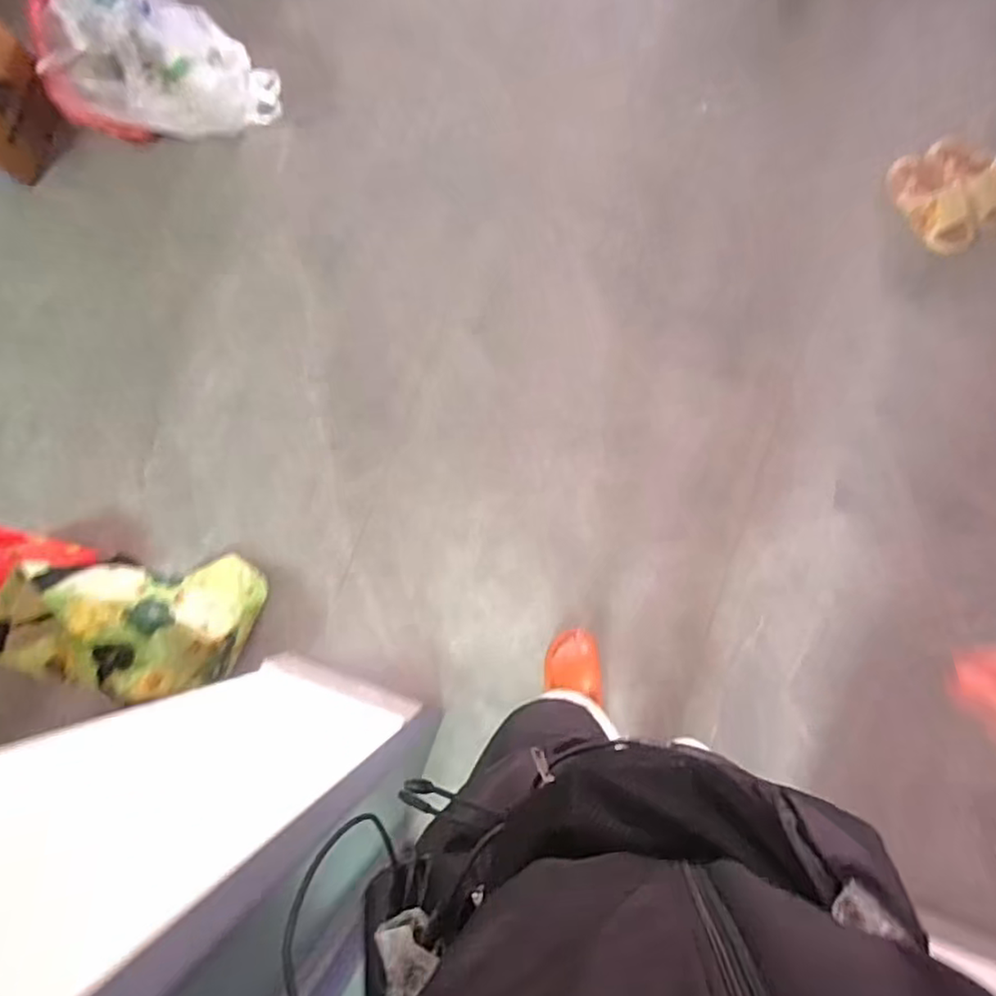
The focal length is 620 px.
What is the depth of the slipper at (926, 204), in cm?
127.4
